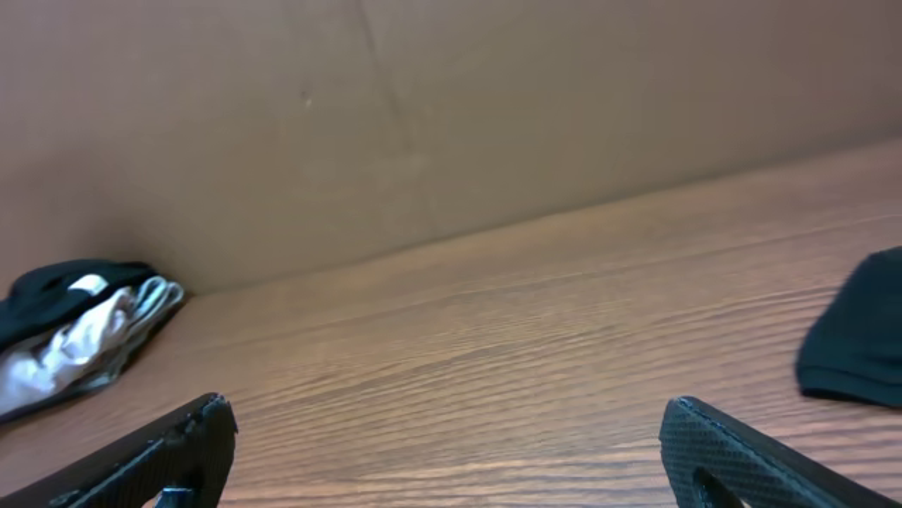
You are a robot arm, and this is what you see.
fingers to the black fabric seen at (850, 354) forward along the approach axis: 0.162 m.
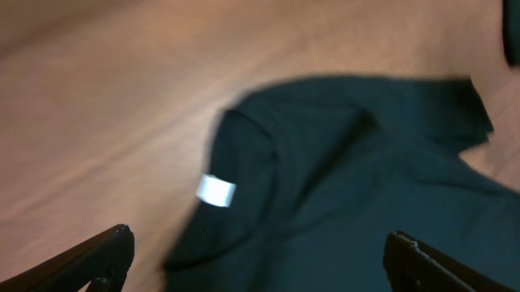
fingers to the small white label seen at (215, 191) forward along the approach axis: 0.173 m.
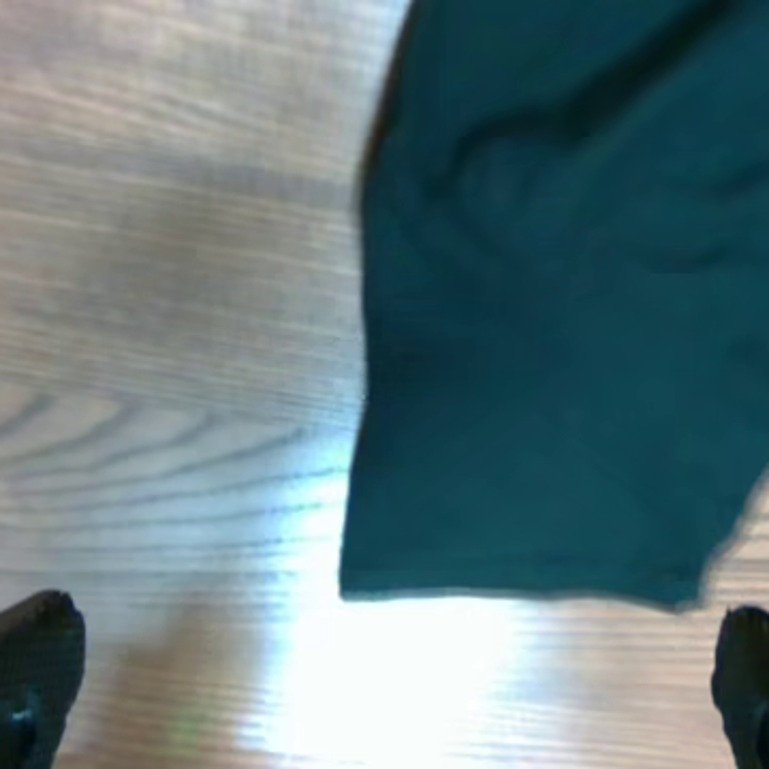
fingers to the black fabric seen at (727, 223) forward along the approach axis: 0.172 m.
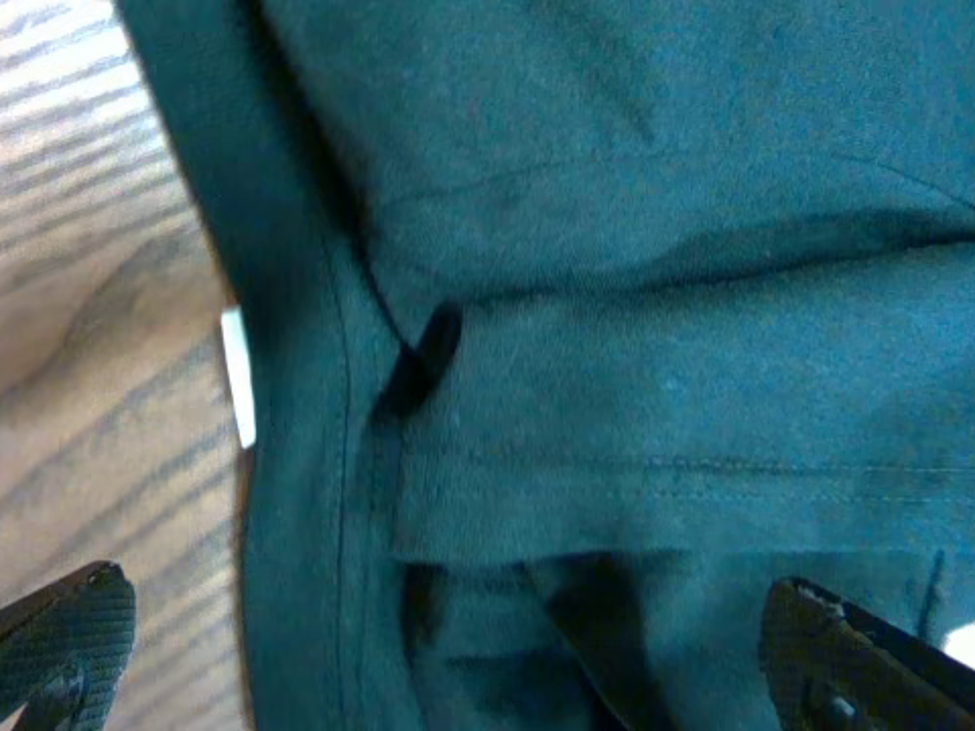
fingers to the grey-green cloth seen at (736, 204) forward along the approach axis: 0.070 m.
